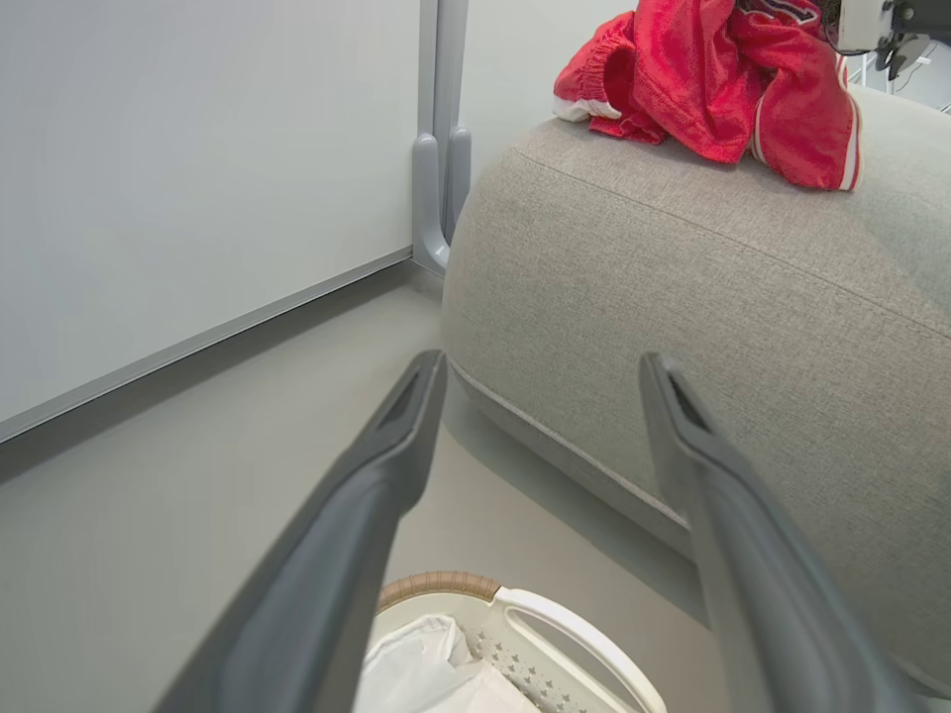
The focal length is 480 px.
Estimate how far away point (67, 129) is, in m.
0.342
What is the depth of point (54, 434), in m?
0.464
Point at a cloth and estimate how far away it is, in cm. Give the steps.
Location: (714, 72)
Edge pixels: (594, 37), (856, 106)
Size in pixels = √((856 - 594)² + (106 - 37)²) = 271 px
True size ≈ 19.1 cm
Distance from the camera = focal length · true size / size in pixels = 480 · 19.1 / 271 = 33.8 cm
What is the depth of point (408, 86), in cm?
59.3
